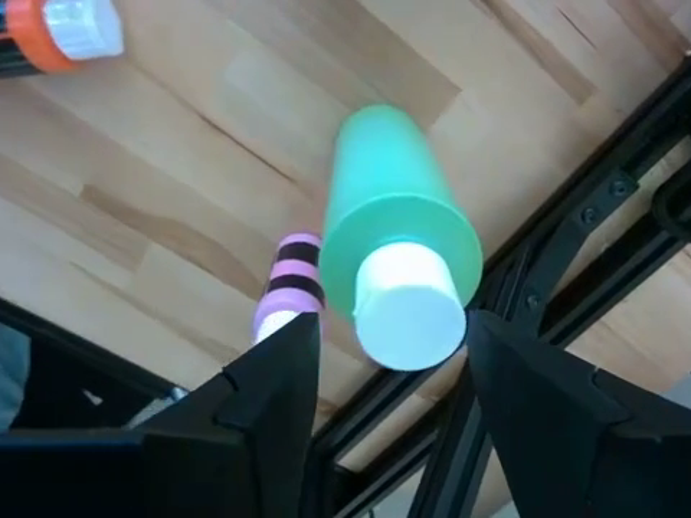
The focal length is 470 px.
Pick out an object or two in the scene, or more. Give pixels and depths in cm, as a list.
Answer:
- pink-striped bottle [287,281]: 23.2 cm
- green bottle [398,246]: 12.4 cm

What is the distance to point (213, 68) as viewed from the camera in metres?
0.239

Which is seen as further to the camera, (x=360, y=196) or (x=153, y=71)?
(x=153, y=71)

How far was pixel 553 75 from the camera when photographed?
23.5cm

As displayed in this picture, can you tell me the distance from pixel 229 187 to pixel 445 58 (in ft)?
0.448

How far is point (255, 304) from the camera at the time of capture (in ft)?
1.014

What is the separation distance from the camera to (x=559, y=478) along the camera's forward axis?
0.223 feet

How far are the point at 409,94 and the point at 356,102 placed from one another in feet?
0.092

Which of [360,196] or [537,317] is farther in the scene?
[537,317]

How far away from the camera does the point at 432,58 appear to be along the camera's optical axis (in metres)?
0.233

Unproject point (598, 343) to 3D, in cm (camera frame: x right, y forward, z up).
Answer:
(17.1, 31.0, -5.7)

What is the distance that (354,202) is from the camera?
0.431ft

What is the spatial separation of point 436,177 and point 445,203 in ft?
0.081

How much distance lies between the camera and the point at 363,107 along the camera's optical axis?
24.6 centimetres

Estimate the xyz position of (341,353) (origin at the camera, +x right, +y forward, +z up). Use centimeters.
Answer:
(-0.2, 32.7, -6.5)

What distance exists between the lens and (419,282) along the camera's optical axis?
11.1 centimetres

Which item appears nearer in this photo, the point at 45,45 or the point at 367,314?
the point at 367,314

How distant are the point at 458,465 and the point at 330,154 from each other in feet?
0.566
